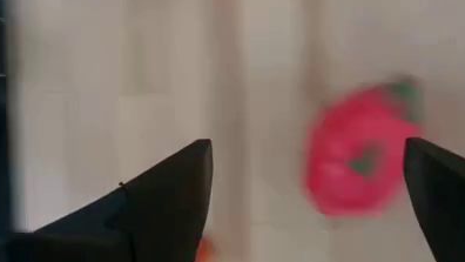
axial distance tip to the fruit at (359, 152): 4.2 centimeters
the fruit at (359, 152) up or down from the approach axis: Down
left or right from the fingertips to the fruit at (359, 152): Right
